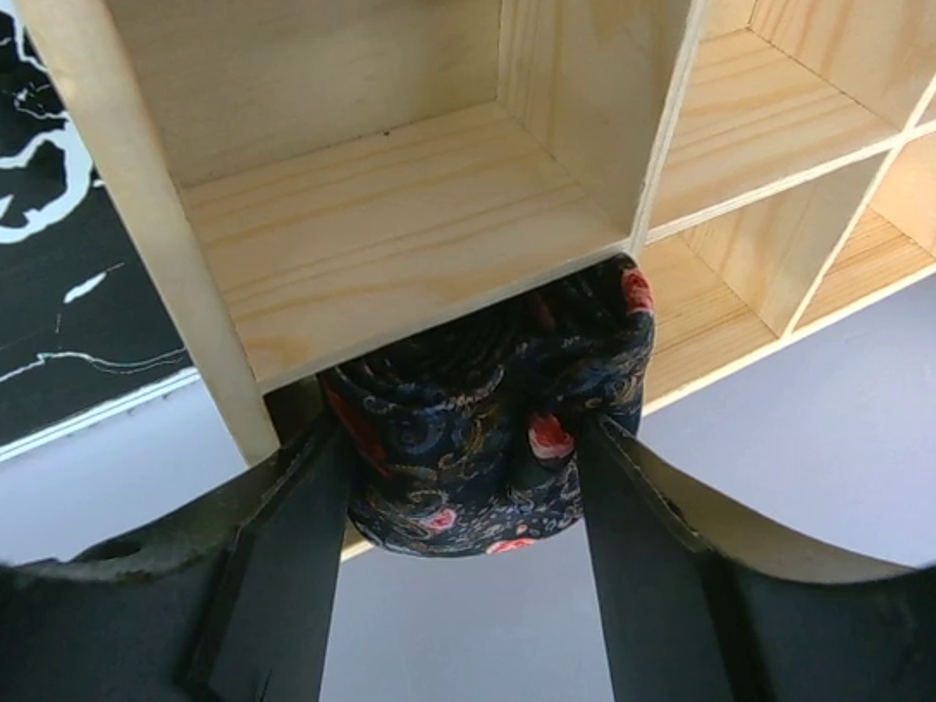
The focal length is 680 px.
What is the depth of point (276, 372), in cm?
10.1
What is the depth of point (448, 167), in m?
0.130
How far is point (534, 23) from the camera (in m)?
0.121
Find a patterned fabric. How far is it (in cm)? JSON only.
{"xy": [461, 415], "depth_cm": 12.0}
